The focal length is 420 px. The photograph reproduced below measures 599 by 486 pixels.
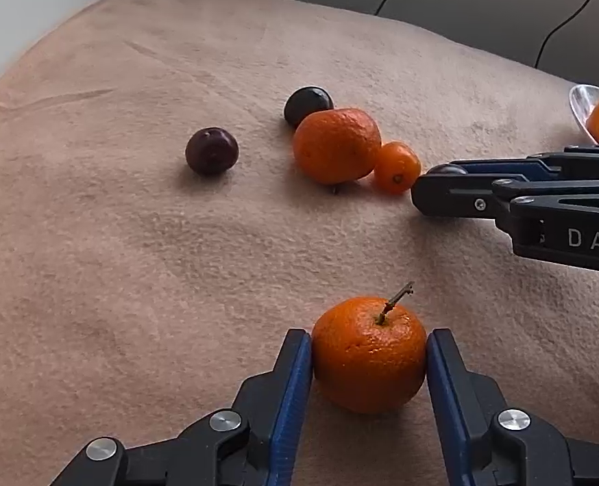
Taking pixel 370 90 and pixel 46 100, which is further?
pixel 370 90

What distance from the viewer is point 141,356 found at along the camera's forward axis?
130mm

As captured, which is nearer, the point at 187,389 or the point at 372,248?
the point at 187,389

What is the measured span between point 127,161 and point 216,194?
49 mm

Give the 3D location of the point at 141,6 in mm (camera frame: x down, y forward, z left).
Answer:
(-196, 300, 142)

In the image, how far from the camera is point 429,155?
226mm

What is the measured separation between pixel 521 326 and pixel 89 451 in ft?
0.529

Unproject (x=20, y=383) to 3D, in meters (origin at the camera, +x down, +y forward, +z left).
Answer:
(0.047, 0.114, 0.096)

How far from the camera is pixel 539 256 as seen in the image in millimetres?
112

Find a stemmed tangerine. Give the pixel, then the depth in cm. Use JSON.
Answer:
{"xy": [369, 363], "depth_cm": 10.9}

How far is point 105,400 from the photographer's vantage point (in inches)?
4.65

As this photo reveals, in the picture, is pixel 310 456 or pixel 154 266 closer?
pixel 310 456

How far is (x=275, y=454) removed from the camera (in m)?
0.073

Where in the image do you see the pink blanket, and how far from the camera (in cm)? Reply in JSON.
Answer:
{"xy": [35, 271], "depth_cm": 14.1}

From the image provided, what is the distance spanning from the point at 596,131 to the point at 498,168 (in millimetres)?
150

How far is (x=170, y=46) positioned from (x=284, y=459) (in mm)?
272

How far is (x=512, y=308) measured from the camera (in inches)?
6.39

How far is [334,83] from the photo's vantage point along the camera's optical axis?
0.260 meters

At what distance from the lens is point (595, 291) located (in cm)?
17.4
